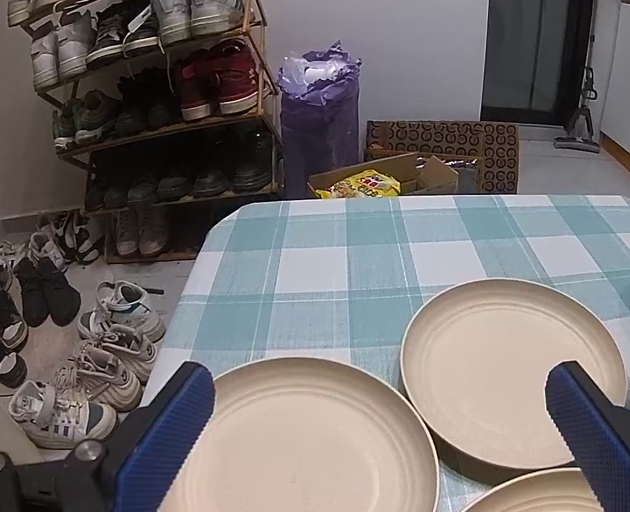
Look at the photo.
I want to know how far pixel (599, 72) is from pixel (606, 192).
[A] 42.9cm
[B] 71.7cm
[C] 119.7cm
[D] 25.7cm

B

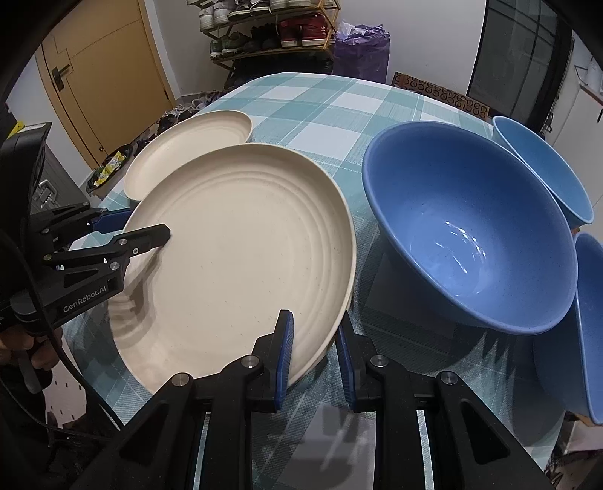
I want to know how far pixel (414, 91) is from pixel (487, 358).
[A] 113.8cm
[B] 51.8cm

A

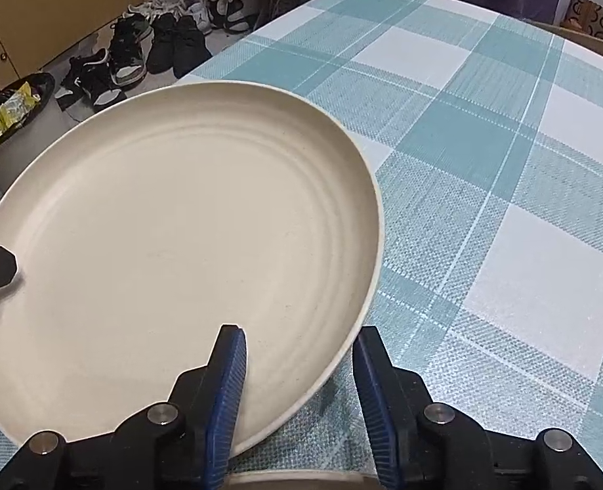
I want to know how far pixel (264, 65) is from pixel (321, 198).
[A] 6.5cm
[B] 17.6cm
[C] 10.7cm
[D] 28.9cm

B

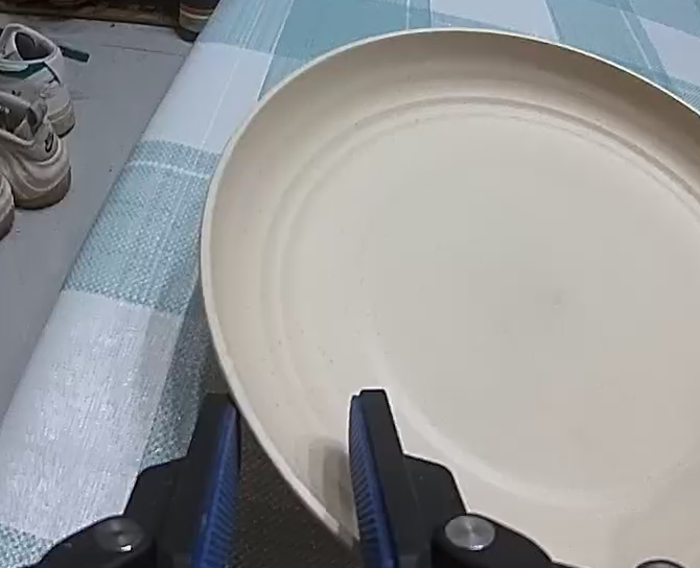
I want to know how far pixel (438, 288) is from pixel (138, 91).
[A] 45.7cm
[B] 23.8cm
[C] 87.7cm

C

